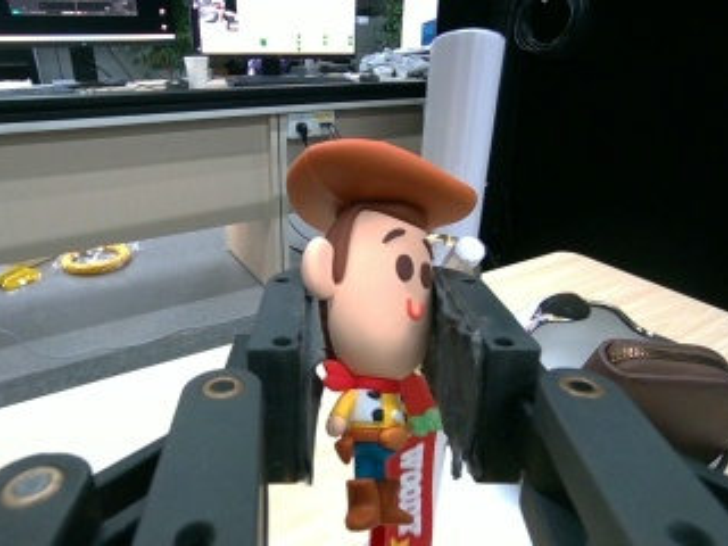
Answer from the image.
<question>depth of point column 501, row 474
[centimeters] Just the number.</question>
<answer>8.1</answer>
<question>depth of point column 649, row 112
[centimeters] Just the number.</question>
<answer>108.5</answer>
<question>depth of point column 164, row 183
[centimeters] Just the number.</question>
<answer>142.9</answer>
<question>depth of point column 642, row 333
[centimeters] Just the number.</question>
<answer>31.5</answer>
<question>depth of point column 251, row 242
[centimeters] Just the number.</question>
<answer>201.8</answer>
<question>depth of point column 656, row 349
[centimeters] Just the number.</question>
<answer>23.9</answer>
